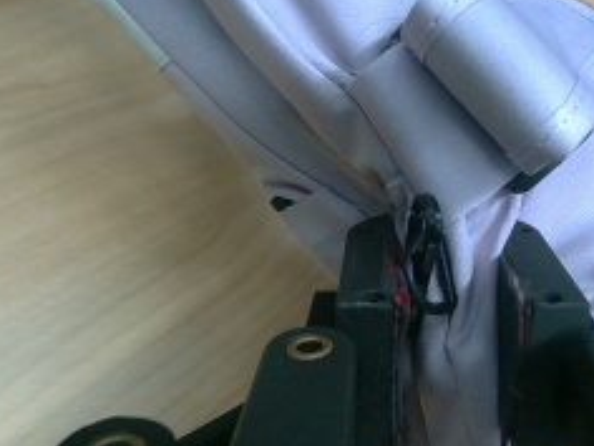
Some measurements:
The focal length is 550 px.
Query: Judging from the image, how far is the surface at (84, 268) from the surface at (230, 13) in cm? Leave out the unit.
Result: 13.0
Query: Tell which is farther away: the surface at (119, 351) or the small black clip at (429, 265).
Result: surface at (119, 351)
Query: The surface at (84, 268) is less than 30 cm from camera, true?
Result: Yes
Query: Estimate the distance between the camera and the surface at (318, 124). Answer in cm. Leave out the unit.
Result: 9.6
Query: Give me the range from the camera to the surface at (421, 348). Answer in cm. Leave out the unit.
Result: 8.7
Query: How far off is the surface at (346, 223) from whoever took this picture in cm? Leave out the unit.
Result: 10.4
